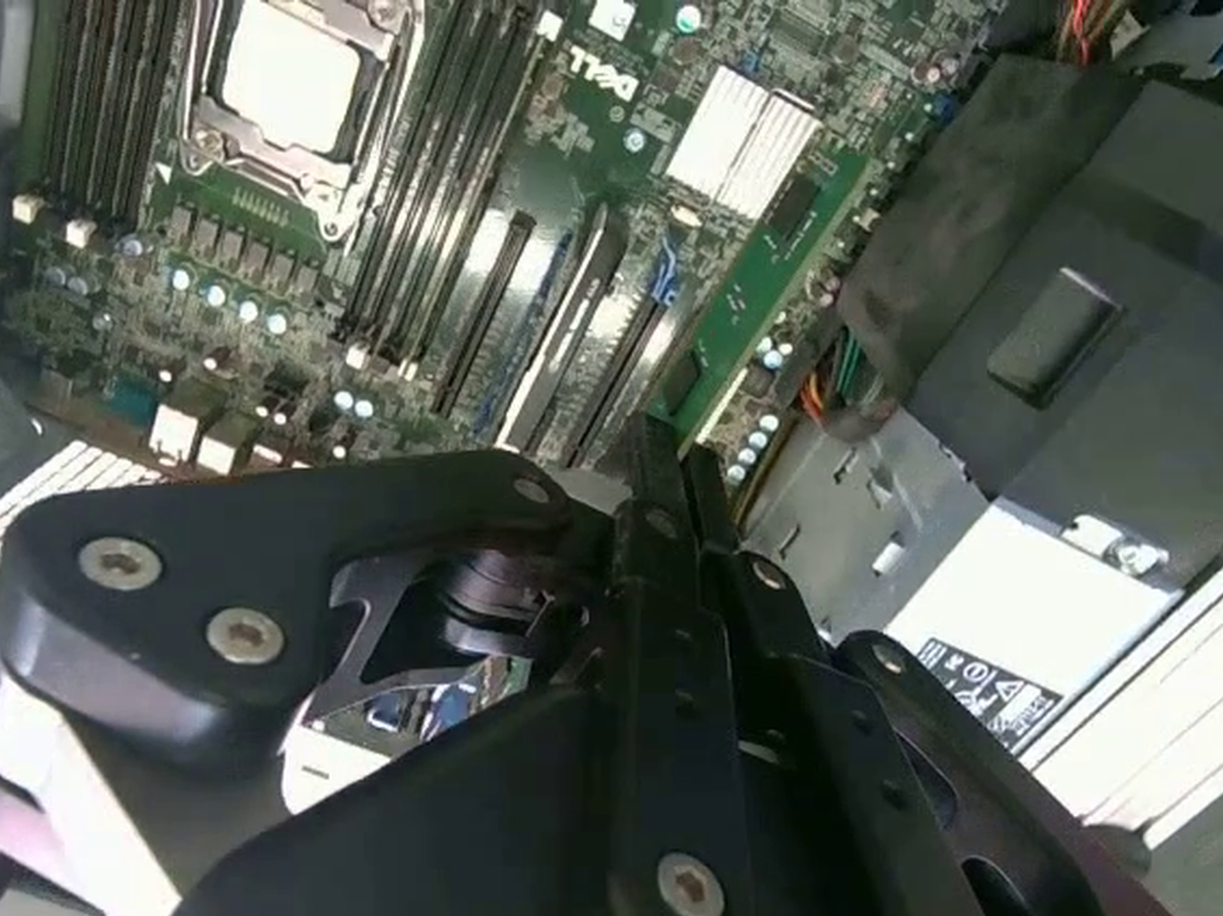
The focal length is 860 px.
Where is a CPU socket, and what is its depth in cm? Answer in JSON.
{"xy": [299, 81], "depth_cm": 30.7}
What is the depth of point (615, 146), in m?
0.322
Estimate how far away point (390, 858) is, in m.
0.065
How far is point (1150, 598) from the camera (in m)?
0.241
